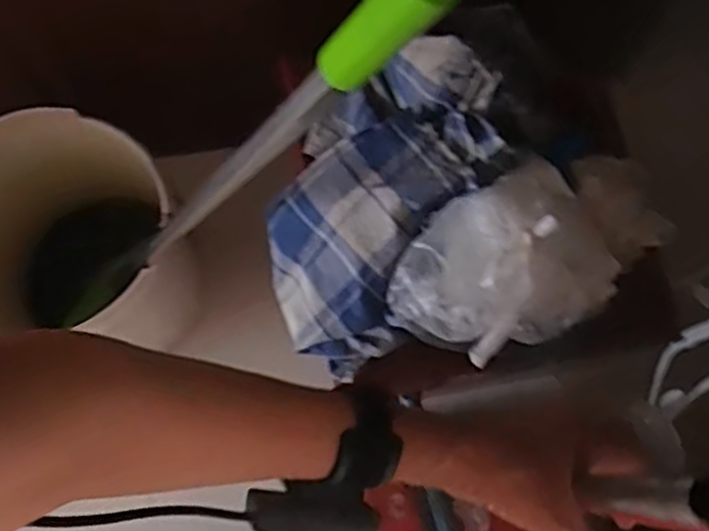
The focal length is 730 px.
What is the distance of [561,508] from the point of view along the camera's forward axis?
1.304ft

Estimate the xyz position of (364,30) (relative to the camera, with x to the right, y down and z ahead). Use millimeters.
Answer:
(4, -98, 303)

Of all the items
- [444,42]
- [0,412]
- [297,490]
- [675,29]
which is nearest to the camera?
[0,412]

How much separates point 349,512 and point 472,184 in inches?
15.08

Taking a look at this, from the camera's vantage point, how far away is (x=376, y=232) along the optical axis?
688 mm

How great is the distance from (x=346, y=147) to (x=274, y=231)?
0.112m

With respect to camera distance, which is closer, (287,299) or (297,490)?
(297,490)

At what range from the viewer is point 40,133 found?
3.179 feet

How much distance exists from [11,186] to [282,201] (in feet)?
1.687

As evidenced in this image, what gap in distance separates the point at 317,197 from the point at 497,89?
0.196 meters

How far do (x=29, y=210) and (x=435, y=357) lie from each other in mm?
679

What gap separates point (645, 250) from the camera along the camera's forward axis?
736 millimetres

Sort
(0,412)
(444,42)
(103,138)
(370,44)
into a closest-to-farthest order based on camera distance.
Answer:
1. (0,412)
2. (370,44)
3. (444,42)
4. (103,138)

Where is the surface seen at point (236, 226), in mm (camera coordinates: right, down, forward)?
(-202, -67, 1247)

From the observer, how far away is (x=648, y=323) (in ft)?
2.893

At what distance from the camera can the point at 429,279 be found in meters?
0.638

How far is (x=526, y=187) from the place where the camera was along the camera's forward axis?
653mm

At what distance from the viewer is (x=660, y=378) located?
106.3 centimetres

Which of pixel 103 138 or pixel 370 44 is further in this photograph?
pixel 103 138

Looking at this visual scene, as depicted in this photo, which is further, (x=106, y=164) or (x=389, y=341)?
(x=106, y=164)

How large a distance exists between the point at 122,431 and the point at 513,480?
217mm

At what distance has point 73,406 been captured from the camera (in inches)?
10.59

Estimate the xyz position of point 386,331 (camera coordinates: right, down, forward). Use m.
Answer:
(0.031, 0.064, 0.713)
